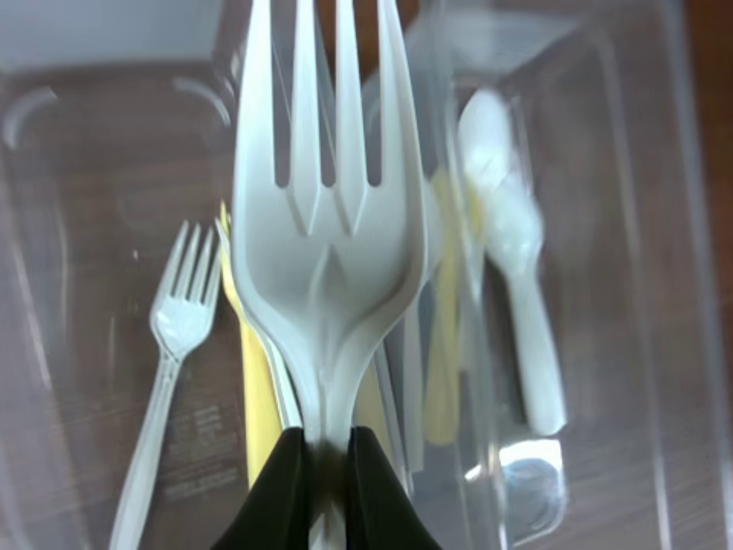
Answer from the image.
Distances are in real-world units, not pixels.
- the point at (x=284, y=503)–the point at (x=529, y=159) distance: 29.7 cm
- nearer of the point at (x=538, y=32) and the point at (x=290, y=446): the point at (x=290, y=446)
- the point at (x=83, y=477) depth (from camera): 21.9 cm
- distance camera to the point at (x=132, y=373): 22.8 cm
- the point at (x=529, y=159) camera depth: 32.0 cm
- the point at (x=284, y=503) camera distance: 6.5 cm
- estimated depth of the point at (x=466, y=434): 29.8 cm
